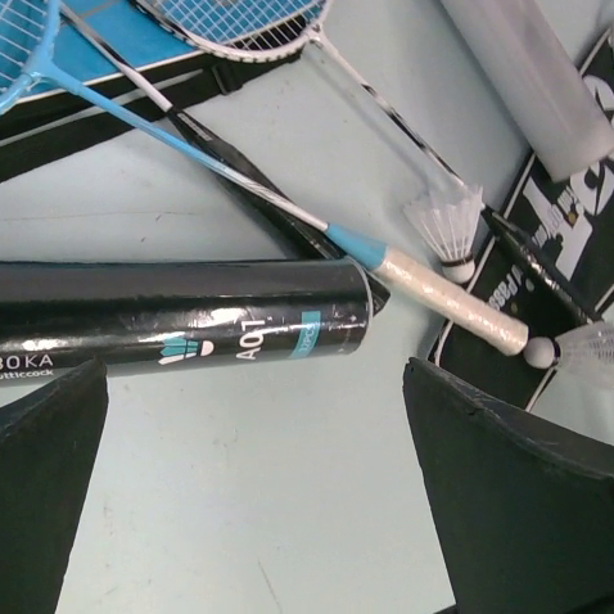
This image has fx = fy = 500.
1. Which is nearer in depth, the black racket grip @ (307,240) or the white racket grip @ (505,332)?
black racket grip
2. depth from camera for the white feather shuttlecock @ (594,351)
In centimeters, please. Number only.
43.0
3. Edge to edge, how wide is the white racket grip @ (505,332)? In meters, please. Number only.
0.026
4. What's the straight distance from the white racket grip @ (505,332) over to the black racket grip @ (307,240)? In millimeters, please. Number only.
191
